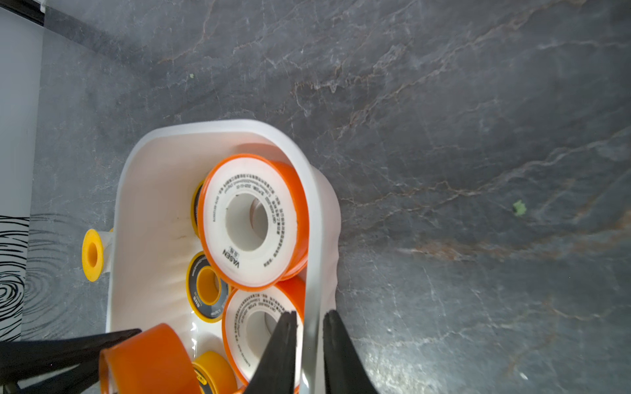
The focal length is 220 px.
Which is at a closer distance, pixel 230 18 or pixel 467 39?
pixel 467 39

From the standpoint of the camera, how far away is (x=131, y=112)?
10.98 inches

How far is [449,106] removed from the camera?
0.128 m

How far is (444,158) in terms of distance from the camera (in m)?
0.128

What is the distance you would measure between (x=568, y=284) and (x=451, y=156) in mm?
76

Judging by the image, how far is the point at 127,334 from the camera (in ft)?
0.415

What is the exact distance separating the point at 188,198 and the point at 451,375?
21.7 centimetres

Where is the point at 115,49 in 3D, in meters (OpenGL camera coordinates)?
(-0.266, 0.187, -0.303)

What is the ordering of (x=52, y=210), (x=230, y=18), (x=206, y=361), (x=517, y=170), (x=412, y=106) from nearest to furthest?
(x=517, y=170), (x=412, y=106), (x=206, y=361), (x=230, y=18), (x=52, y=210)

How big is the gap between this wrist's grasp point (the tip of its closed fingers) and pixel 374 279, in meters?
0.064

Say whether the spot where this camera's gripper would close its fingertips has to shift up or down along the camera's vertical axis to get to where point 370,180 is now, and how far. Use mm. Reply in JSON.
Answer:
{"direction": "up", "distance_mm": 60}

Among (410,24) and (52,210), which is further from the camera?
(52,210)

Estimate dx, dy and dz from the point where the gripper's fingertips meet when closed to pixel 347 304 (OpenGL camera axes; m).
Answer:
(0.026, -0.018, -0.055)

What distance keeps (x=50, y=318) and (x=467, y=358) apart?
587mm

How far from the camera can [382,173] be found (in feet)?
0.470

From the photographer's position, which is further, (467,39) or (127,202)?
(127,202)

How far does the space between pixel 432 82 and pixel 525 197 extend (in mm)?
76

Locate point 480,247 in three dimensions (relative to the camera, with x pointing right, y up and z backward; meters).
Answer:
(0.093, -0.026, -0.119)

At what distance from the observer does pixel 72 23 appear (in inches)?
14.56

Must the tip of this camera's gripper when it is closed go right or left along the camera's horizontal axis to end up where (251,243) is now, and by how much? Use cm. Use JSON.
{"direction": "left", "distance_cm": 3.5}

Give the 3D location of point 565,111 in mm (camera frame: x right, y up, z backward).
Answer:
(124, 38, -107)

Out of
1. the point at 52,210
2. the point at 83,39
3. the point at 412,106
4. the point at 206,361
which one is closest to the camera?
the point at 412,106

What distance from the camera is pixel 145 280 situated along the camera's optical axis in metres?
0.180

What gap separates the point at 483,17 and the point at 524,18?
1.8 cm

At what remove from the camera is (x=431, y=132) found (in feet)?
0.432

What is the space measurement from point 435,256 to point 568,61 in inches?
4.31

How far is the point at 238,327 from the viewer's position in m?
0.149
